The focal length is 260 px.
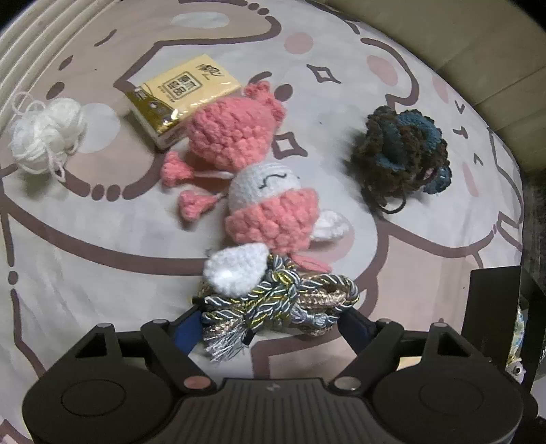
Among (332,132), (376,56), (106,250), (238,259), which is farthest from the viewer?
(376,56)

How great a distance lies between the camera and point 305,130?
19.2 centimetres

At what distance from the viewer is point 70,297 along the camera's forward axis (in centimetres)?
13.9

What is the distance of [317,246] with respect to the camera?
0.182m

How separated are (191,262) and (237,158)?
2.85 inches

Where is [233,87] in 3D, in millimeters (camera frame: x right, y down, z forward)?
(-28, -116, 156)

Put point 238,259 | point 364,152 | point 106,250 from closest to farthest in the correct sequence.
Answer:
point 238,259 < point 106,250 < point 364,152

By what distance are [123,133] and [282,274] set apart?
0.534ft

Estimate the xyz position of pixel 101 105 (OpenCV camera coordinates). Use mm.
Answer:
(-148, -125, 158)

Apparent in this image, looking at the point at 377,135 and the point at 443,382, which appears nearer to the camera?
the point at 443,382

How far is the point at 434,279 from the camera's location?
20.7 centimetres

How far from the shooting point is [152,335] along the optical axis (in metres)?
0.086

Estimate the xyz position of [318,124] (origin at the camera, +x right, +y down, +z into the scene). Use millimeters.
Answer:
(39, -106, 195)

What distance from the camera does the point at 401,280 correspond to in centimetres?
19.7

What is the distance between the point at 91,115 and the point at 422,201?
1.032 ft

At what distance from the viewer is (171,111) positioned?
0.473 feet

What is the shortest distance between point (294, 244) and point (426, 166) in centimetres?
12.8

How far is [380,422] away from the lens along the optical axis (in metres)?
0.045

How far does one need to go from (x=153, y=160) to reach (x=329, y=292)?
0.493 ft

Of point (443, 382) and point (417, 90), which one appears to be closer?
point (443, 382)

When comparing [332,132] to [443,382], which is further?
[332,132]

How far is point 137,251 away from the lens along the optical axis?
15.4 centimetres

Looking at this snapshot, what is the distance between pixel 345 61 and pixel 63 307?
1.139 ft
